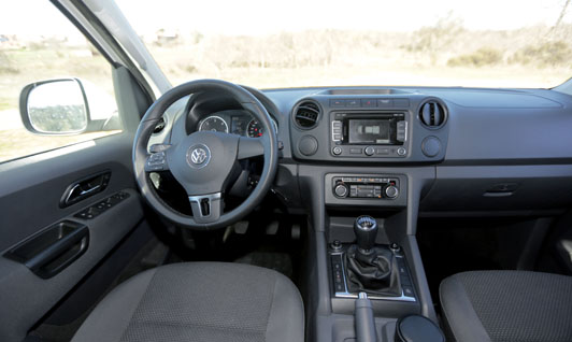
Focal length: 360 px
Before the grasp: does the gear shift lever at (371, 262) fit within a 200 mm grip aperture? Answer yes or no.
Yes.

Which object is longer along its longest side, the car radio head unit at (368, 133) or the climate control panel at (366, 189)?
climate control panel

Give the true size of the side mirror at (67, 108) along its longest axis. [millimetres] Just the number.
250

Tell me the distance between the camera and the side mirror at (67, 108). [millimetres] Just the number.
929

